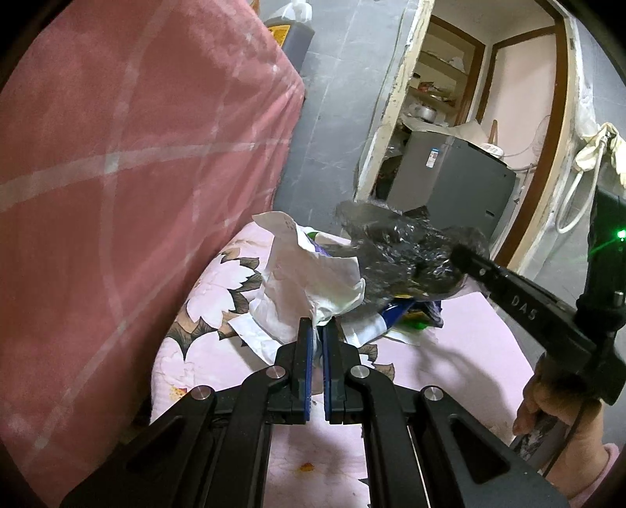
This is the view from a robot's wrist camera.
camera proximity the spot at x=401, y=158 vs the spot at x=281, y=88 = the spot at x=281, y=88
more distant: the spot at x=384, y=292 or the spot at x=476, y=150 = the spot at x=476, y=150
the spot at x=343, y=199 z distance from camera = 0.633 m
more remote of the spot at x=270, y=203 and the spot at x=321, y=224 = the spot at x=321, y=224
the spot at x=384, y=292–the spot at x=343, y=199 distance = 0.498 m
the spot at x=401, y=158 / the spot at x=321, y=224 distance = 0.996 m
